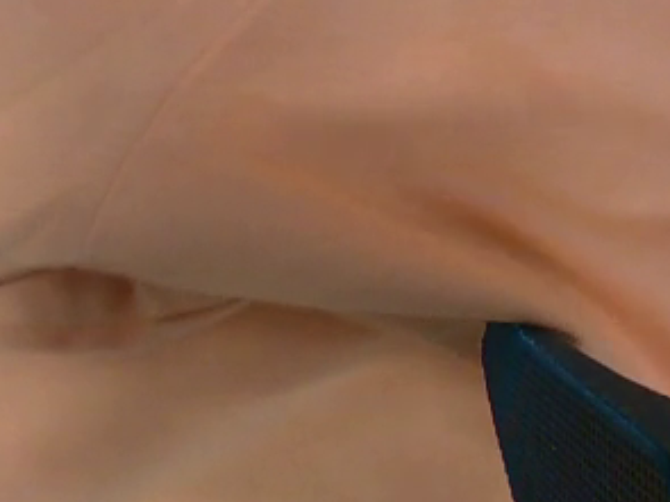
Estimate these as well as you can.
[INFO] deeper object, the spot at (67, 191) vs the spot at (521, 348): spot at (67, 191)
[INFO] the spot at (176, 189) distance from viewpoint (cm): 16
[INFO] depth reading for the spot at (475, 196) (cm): 17
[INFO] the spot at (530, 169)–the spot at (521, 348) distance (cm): 5
